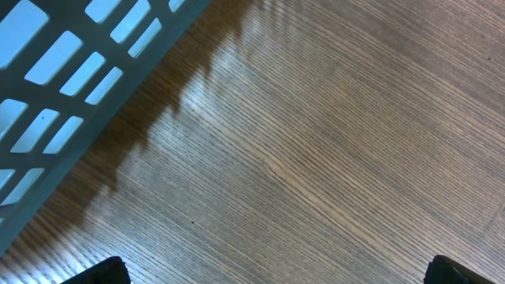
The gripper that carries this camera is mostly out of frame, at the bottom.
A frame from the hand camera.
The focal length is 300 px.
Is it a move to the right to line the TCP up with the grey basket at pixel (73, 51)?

Nope.

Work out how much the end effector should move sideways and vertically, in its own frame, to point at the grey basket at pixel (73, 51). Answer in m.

left 0.096; up 0.060

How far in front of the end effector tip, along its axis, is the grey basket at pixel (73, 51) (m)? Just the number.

0.078

